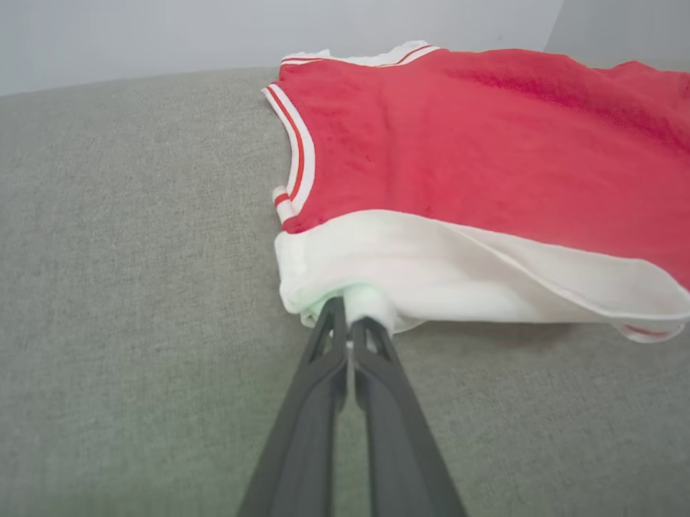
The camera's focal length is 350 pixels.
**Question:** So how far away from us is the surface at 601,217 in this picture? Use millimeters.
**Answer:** Approx. 202 mm

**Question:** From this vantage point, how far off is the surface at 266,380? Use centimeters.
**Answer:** Approx. 15.2 cm

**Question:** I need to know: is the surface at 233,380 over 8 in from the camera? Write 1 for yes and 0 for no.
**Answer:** 0

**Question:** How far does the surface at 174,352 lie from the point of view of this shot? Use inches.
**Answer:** Approx. 6.2 in

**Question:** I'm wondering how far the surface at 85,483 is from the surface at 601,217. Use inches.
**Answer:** Approx. 11.2 in

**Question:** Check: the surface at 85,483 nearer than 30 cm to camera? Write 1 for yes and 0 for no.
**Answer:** 1

